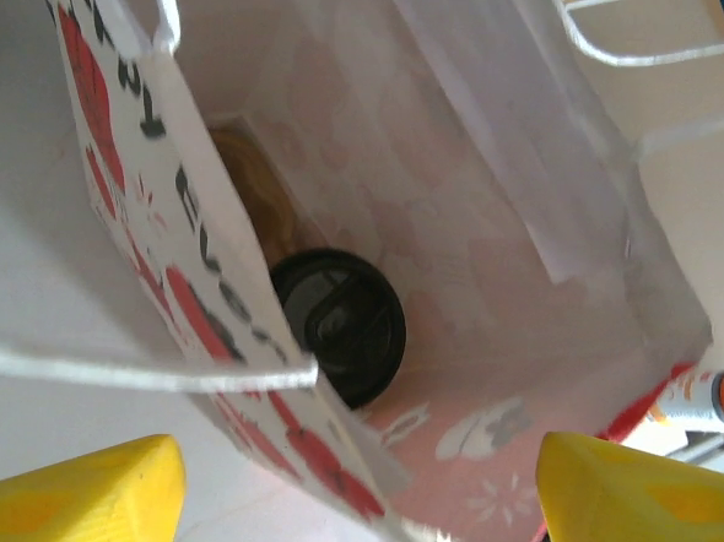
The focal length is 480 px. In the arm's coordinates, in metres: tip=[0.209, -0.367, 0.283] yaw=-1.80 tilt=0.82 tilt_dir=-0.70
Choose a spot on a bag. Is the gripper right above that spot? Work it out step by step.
Bag: pixel (439, 141)
Spot straight below the gripper: (188, 422)
Error right in the image ≈ 0.076 m
Error up in the image ≈ 0.124 m
Image right, in the arm's axes = (cos(yaw), sin(yaw)) = (cos(-1.80), sin(-1.80)) = (-0.227, -0.974)
Image up, in the arm's axes = (-sin(yaw), cos(yaw)) = (0.974, -0.227)
Move = error right × image right + error up × image up = 0.076 × (-0.227, -0.974) + 0.124 × (0.974, -0.227) = (0.104, -0.102) m
Goal = tip + move = (0.209, -0.367) + (0.104, -0.102) = (0.313, -0.469) m
Length of the move = √(0.104² + (-0.102)²) = 0.146 m
Lined up (within 0.02 m)? 0.146 ≥ 0.02, so no
